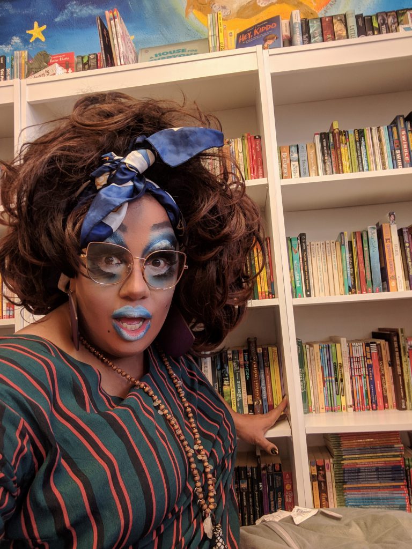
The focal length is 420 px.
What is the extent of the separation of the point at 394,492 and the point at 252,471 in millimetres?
481

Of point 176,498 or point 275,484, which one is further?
point 275,484

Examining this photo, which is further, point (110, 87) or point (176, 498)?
point (110, 87)

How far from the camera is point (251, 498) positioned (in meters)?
1.51

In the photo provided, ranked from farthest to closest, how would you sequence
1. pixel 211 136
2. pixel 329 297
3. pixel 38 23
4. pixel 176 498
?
pixel 38 23 > pixel 329 297 > pixel 211 136 > pixel 176 498

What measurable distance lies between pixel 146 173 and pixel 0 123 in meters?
1.31

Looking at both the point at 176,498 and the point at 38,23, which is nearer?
the point at 176,498

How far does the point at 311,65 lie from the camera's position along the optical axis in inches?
58.3

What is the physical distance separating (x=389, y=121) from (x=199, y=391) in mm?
1460

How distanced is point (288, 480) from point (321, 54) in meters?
1.53

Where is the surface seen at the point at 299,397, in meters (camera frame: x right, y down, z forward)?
(0.30, 0.40, 1.35)

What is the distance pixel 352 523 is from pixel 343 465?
679 mm

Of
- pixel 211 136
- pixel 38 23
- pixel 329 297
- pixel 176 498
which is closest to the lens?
pixel 176 498

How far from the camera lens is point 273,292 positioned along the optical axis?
1.53 m

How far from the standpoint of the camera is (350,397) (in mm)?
1521

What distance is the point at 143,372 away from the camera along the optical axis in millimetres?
857

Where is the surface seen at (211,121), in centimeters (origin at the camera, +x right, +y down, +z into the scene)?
(2, -64, 176)

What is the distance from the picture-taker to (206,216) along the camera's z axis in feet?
2.89

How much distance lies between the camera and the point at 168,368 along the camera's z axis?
0.90m

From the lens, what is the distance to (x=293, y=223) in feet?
5.88

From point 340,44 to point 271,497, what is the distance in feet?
5.33

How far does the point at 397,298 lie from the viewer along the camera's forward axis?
4.73 ft

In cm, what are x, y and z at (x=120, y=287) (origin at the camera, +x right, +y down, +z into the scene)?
(-14, 2, 70)
